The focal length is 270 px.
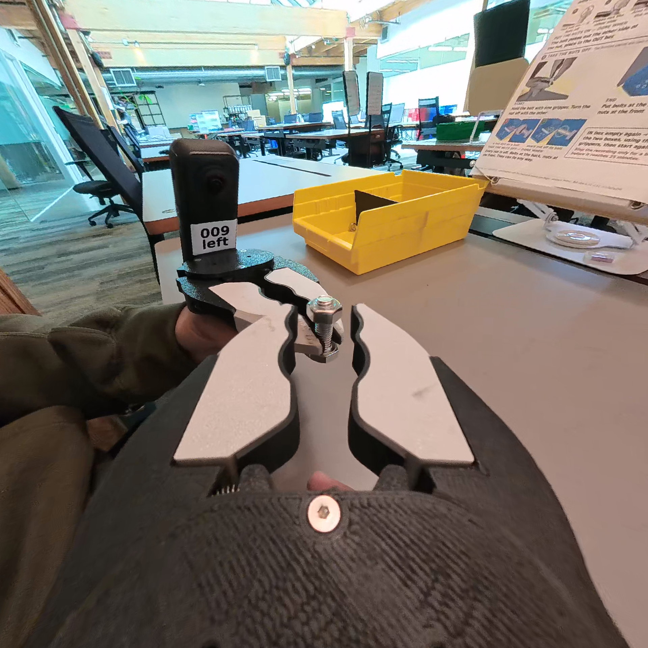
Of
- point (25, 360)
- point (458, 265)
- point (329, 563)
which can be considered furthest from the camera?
point (458, 265)

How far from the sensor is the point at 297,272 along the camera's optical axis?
215 millimetres

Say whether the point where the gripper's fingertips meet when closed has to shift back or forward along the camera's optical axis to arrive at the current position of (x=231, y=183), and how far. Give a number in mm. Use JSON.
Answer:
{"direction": "forward", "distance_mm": 60}

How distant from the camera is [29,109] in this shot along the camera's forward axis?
14.680 ft

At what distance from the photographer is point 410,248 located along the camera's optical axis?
47.0cm

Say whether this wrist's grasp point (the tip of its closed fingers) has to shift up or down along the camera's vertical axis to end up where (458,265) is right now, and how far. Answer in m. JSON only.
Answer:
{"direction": "up", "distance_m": 0.089}

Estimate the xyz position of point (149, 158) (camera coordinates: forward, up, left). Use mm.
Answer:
(2387, 1456, 1530)

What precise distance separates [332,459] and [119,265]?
2939mm

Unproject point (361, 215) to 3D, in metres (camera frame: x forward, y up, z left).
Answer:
(0.373, 0.149, -0.052)

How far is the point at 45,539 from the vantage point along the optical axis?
0.16 m

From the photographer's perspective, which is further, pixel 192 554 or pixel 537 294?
pixel 537 294

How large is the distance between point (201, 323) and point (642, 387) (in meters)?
0.39

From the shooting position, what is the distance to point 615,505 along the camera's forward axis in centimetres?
17.2

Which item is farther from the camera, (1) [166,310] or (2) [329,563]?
(1) [166,310]

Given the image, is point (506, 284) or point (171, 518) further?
point (506, 284)

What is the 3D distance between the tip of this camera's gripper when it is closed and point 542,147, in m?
0.49

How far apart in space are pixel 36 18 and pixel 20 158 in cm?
199.0

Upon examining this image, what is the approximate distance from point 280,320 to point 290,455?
0.175 feet

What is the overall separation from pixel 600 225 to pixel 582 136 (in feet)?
5.57

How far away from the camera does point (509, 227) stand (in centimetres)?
55.9

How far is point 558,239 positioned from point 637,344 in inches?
11.05

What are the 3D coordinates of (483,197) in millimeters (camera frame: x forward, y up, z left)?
(1704, 792, -1002)

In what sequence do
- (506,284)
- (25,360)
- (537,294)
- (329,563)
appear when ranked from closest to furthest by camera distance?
(329,563), (25,360), (537,294), (506,284)

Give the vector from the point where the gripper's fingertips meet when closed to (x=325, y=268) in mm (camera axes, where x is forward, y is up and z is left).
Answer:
(332, 90, -3)

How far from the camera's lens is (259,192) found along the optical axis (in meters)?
0.81

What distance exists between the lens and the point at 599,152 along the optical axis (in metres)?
0.35

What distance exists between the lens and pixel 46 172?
15.360 ft
